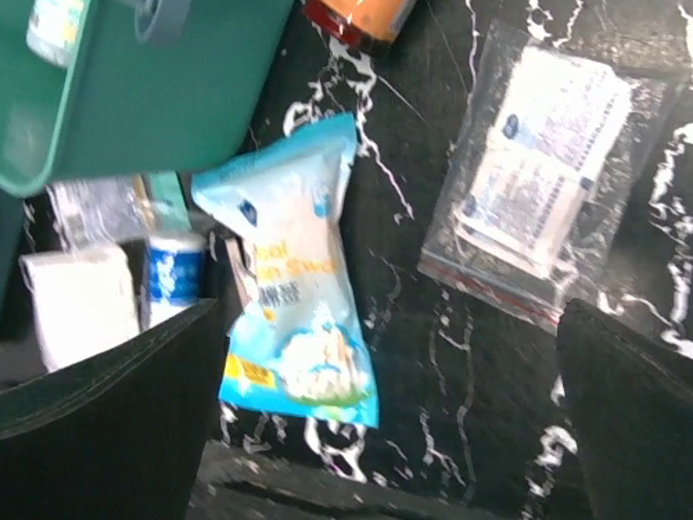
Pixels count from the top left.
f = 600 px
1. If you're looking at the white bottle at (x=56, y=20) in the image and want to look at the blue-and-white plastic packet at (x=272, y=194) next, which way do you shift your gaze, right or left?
Right.
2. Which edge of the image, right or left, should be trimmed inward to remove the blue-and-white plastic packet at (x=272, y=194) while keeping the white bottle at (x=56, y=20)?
Right.
